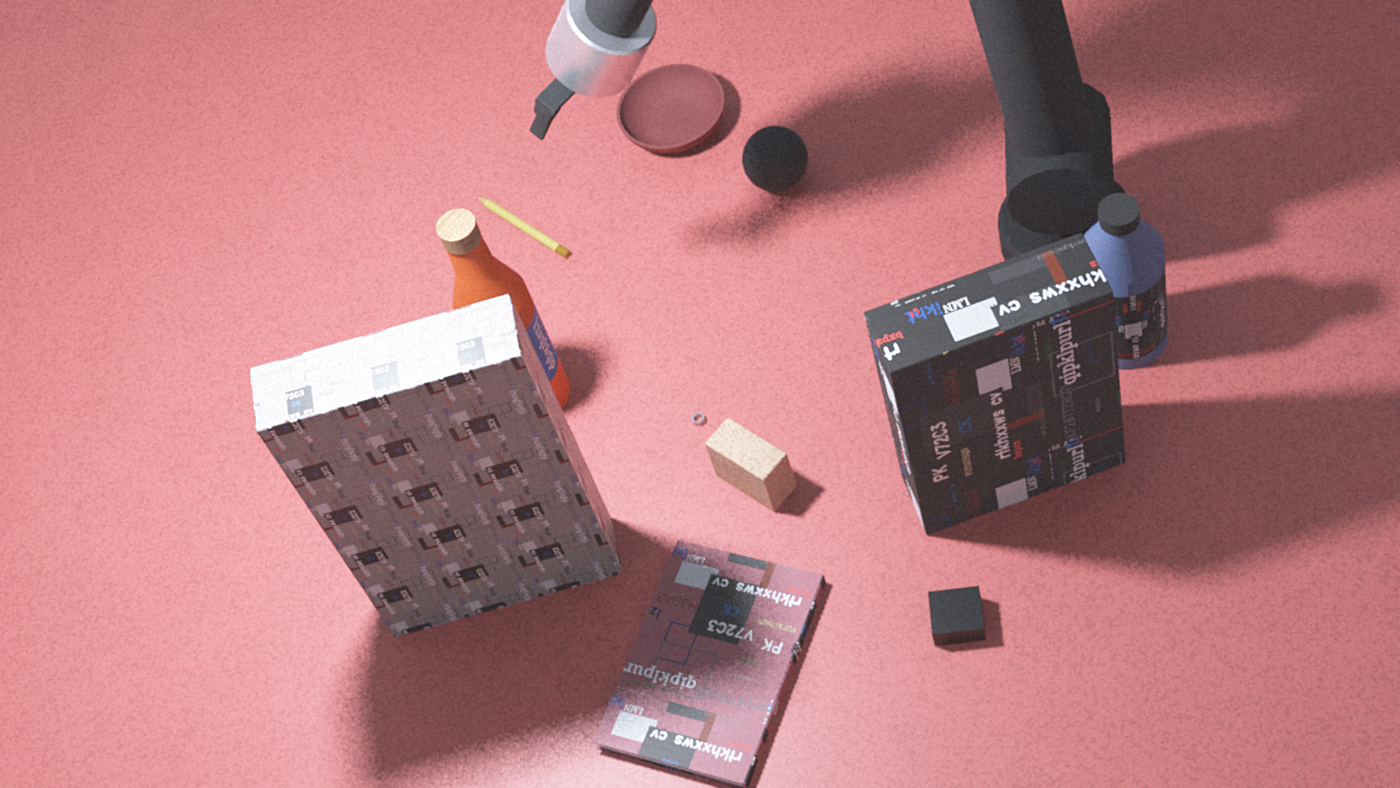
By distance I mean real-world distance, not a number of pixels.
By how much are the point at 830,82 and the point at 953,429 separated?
1.598 ft

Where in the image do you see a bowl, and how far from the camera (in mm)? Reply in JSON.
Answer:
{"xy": [670, 108], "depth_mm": 1970}

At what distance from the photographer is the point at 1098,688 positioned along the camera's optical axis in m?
1.587

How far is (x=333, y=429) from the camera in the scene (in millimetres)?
1494

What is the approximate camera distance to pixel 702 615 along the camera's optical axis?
167.0 cm

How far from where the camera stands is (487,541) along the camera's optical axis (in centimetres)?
164.3

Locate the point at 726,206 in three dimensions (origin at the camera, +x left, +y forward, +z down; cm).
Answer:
(-2.3, 190.1, -16.2)

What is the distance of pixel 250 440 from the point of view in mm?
1862

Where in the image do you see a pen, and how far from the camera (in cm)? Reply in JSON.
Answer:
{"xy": [525, 227], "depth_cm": 192.2}

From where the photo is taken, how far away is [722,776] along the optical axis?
1.594m

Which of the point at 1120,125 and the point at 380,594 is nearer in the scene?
the point at 380,594

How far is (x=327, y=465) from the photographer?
60.08 inches

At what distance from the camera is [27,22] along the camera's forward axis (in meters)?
2.208

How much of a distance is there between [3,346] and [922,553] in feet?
2.831

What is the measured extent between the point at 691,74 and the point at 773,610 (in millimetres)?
545

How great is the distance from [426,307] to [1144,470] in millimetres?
631

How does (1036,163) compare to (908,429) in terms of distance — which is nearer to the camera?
(908,429)

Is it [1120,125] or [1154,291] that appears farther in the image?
[1120,125]

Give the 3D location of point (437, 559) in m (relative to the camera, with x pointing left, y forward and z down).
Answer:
(0.196, 1.649, 0.124)
